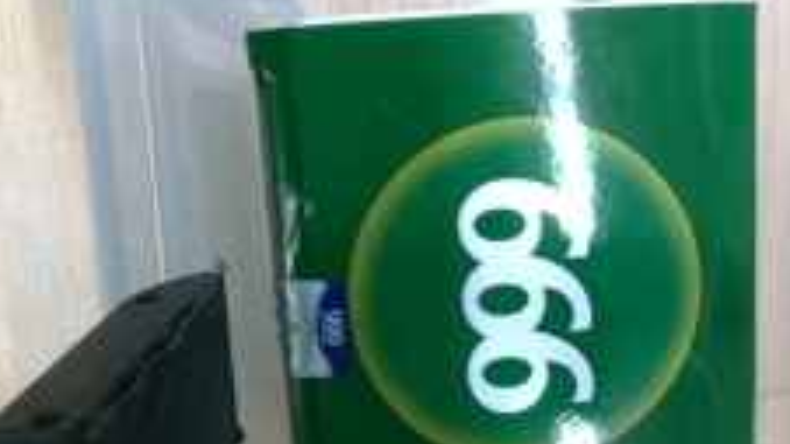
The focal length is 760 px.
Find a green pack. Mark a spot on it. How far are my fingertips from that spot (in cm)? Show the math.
Where the fingertips would meet: pixel (516, 309), depth ≈ 11.2 cm
Green pack: pixel (512, 152), depth ≈ 11.3 cm
Ahead = object depth - fingertip depth = 11.3 - 11.2 = 0.1 cm
Right of the fingertips ≈ -0.1 cm
Down from the fingertips ≈ -2.3 cm
Distance = √(ahead² + right² + down²) = √(0.1² + (-0.1)² + (-2.3)²) = 2.3 cm
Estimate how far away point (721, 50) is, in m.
0.112
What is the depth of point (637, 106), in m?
0.112
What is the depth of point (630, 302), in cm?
11.7
